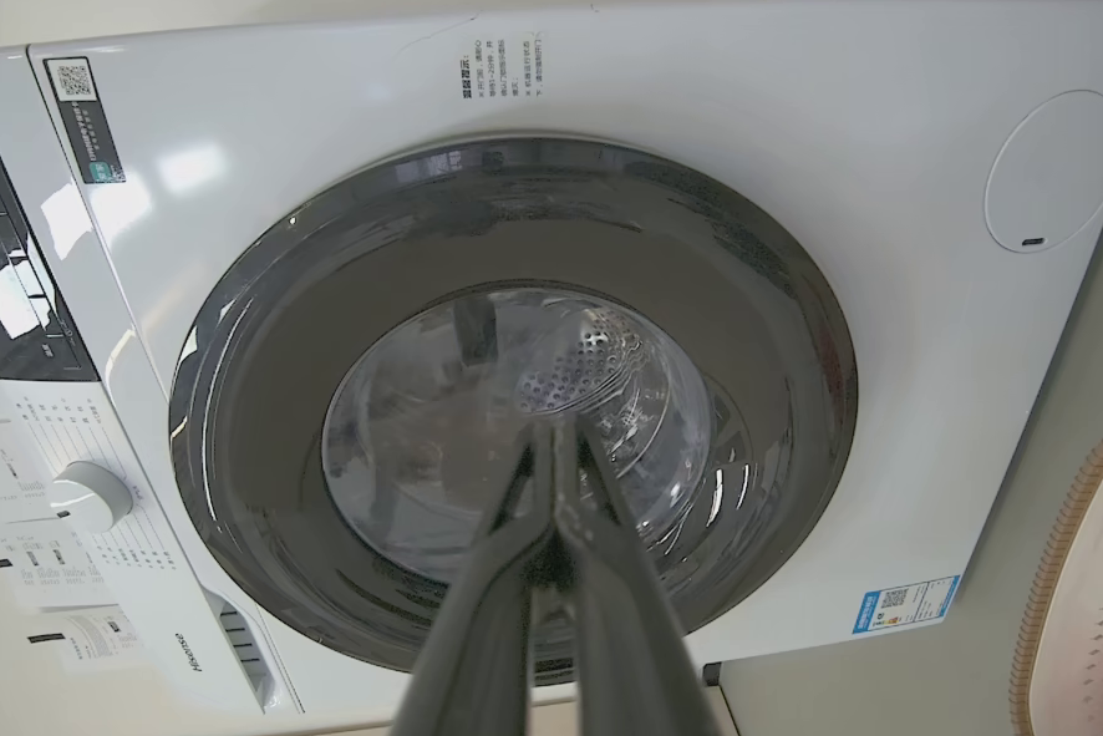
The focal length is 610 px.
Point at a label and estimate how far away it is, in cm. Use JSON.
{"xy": [901, 607], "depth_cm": 59.1}
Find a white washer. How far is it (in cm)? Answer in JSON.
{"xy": [807, 285], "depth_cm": 36.2}
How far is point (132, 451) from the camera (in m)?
0.436
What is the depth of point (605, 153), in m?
0.306
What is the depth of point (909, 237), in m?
0.382
